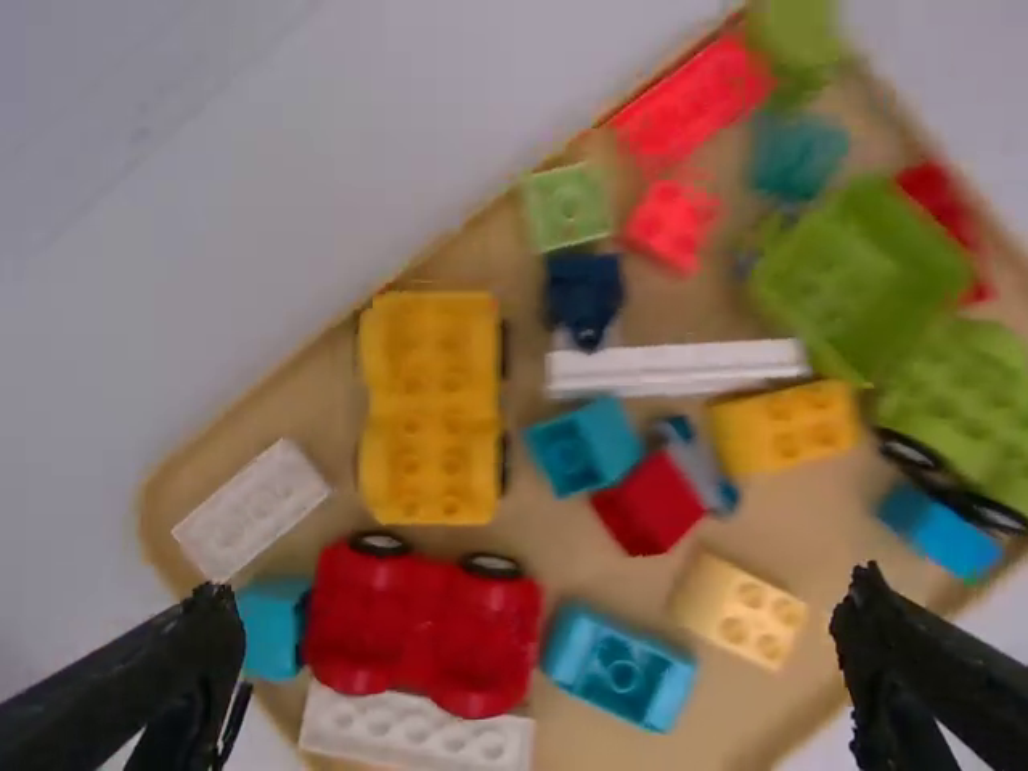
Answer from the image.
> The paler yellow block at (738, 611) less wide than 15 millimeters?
No
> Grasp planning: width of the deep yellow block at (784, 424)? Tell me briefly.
The deep yellow block at (784, 424) measures 33 millimeters across.
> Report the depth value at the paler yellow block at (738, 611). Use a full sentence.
The paler yellow block at (738, 611) sits 265 millimeters from the camera.
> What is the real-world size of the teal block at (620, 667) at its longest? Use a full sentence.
The length of the teal block at (620, 667) is about 64 millimeters.
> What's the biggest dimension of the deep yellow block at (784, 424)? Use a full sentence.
In the real world, the longest dimension of the deep yellow block at (784, 424) is about 62 millimeters.
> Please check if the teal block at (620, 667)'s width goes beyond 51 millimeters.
No
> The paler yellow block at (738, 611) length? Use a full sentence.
Based on the photo, the length of the paler yellow block at (738, 611) is estimated at 53 millimeters.
